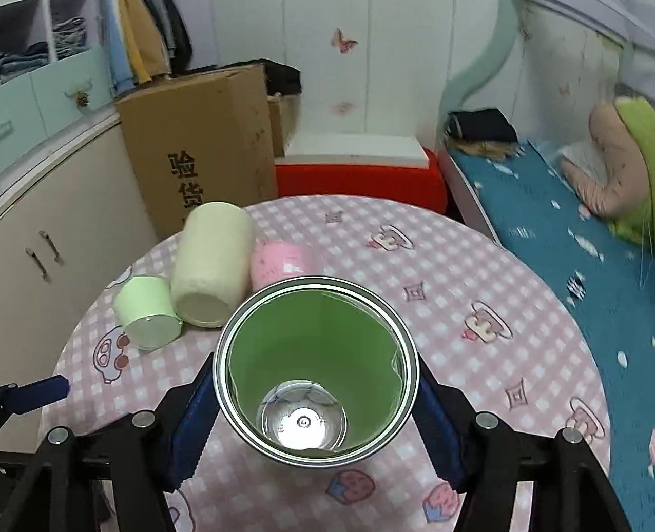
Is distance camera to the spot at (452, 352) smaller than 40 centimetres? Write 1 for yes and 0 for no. 1
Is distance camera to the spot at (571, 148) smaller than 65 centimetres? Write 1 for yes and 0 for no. 0
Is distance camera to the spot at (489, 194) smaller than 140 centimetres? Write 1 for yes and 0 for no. 1
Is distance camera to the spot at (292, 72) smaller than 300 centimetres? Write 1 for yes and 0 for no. 1
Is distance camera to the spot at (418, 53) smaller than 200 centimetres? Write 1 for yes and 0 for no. 1
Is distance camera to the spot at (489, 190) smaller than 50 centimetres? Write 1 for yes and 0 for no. 0
